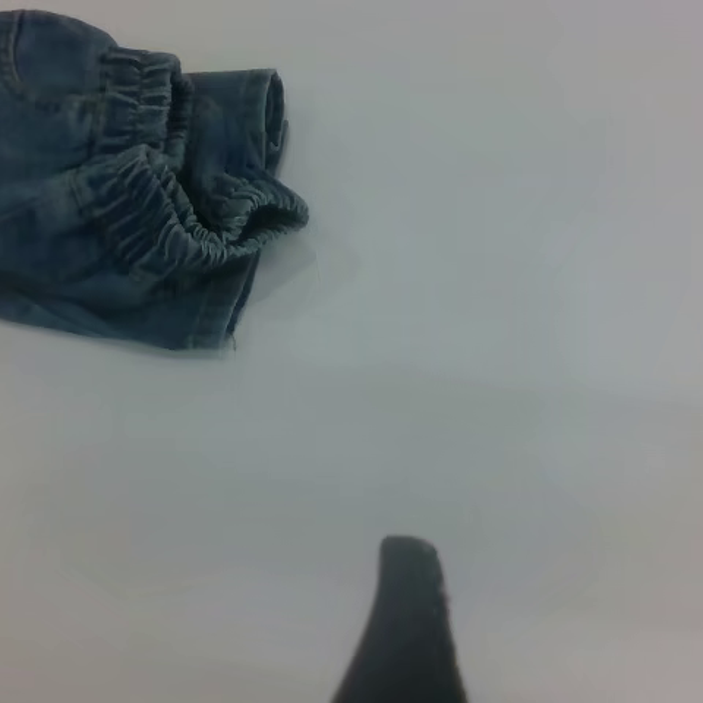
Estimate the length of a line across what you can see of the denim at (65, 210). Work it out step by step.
True span: about 15.9 cm
Edges: (36, 323), (110, 37)
Span in pixels = sqrt((110 - 36)^2 + (323 - 37)^2) = 295 px
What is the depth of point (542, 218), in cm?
54.2
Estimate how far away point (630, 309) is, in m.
0.505
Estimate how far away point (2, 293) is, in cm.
49.1
